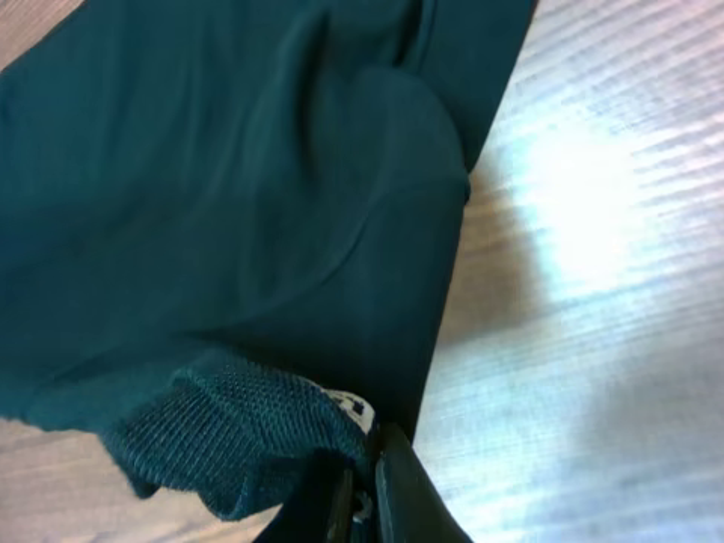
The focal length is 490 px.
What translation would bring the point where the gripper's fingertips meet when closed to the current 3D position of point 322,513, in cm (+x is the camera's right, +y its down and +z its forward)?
(-0.5, -0.5, -3.5)

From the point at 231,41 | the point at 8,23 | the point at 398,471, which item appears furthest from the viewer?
the point at 8,23

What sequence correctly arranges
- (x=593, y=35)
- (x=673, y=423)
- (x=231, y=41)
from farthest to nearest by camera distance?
1. (x=231, y=41)
2. (x=593, y=35)
3. (x=673, y=423)

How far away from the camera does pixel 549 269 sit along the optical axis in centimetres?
26.9

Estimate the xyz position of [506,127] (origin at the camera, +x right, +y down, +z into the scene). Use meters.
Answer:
(0.083, -0.083, 0.282)

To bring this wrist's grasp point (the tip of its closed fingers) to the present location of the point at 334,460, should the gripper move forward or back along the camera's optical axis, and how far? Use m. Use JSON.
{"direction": "back", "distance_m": 0.021}

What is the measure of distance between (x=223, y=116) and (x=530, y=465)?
30.5cm

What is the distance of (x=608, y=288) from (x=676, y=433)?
0.256 ft

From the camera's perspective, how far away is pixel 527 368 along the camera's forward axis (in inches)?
10.70

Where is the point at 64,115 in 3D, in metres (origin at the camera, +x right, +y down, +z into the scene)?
(-0.258, -0.135, 0.421)

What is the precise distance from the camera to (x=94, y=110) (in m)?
0.41

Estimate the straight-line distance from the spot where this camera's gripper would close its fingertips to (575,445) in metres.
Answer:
0.21

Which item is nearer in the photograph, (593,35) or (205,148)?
(593,35)

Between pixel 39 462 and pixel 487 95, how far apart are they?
0.49m

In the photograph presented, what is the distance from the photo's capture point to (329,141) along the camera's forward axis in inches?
12.56

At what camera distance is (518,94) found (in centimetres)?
27.9

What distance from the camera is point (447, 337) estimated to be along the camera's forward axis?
29.2 cm

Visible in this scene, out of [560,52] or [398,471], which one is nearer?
[398,471]

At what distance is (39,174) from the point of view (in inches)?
17.12

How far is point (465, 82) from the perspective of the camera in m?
0.29

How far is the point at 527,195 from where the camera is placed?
275 millimetres

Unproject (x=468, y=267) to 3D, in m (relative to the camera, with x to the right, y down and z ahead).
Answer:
(0.063, -0.002, 0.288)

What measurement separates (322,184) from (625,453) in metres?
0.23

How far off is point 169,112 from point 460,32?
0.740ft

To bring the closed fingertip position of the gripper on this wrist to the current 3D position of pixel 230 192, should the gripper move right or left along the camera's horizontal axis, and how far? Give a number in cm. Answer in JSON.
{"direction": "left", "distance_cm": 9.4}

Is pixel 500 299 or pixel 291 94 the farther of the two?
pixel 291 94

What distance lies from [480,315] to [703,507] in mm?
141
